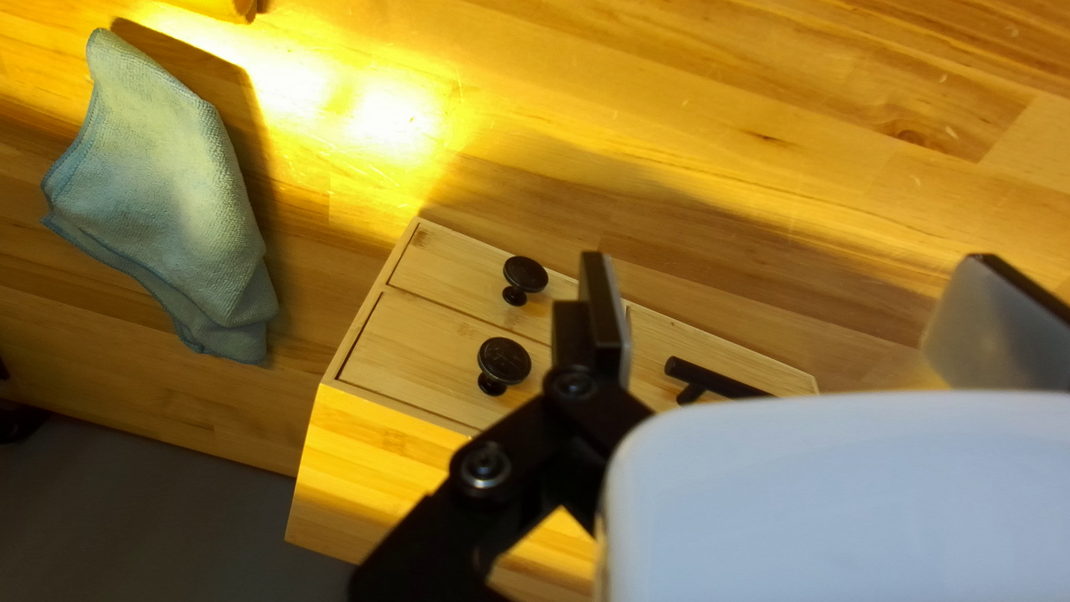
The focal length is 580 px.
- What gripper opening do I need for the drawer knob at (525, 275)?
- For the drawer knob at (525, 275), the width is 2.7 centimetres.
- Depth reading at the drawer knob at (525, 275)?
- In camera coordinates, the drawer knob at (525, 275) has a depth of 37.3 centimetres.
